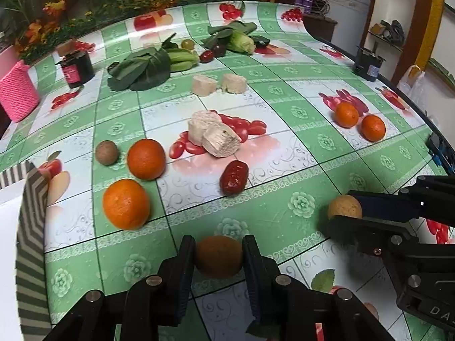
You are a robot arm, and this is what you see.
The span of the red date seen at (x=234, y=177) from edge to edge is 1.8 centimeters.
Comparing the small brown fruit seen at (x=219, y=254) and the red date seen at (x=234, y=177), the more distant object is the red date.
Measured in 3D, the distance from the red date seen at (x=234, y=177) to the small brown fruit seen at (x=219, y=254) is 5.8 centimeters.
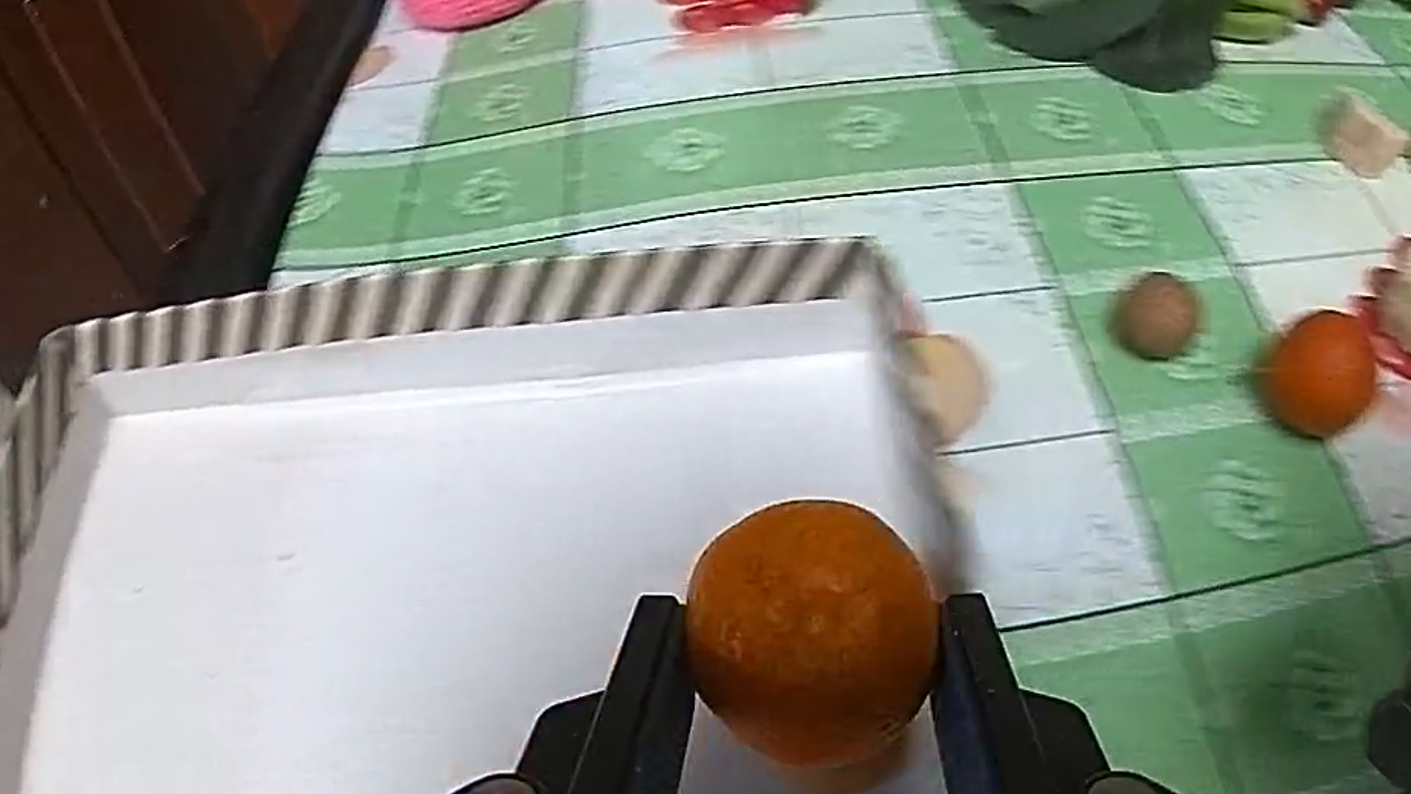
The span of the orange seen at (x=807, y=606) from edge to edge is 3.0 centimeters.
Comparing the orange seen at (x=807, y=606) and the brown round fruit seen at (x=1155, y=318), the more distant object is the brown round fruit.
Measured in 3D, the distance from the orange seen at (x=807, y=606) to the brown round fruit seen at (x=1155, y=318) is 15.5 centimeters.
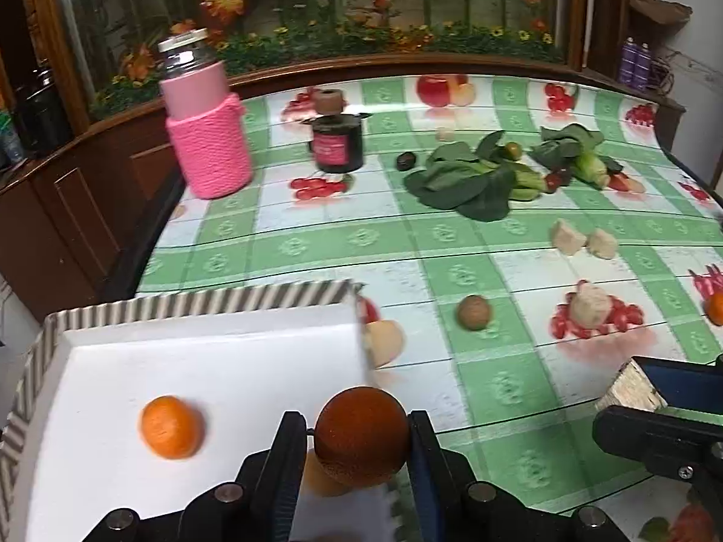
The span of the brown round fruit seen at (x=363, y=426) from edge to edge is 2.8 centimeters.
Comparing the bright orange seen at (x=172, y=429) and the brown round fruit seen at (x=363, y=426), the more distant object is the bright orange.
Measured in 3D, the distance from the bright orange seen at (x=172, y=429) to the brown round fruit seen at (x=363, y=426) is 11.6 centimeters.
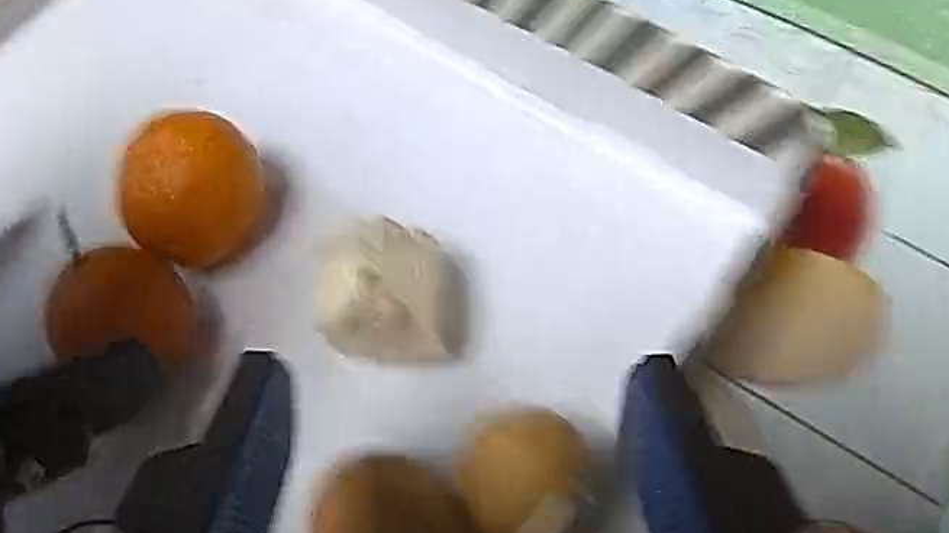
Comparing the brown round fruit seen at (x=393, y=530) and the orange seen at (x=191, y=190), the more distant object is the orange.
Measured in 3D, the distance from the orange seen at (x=191, y=190) to the brown round fruit seen at (x=393, y=530) is 8.2 centimeters.
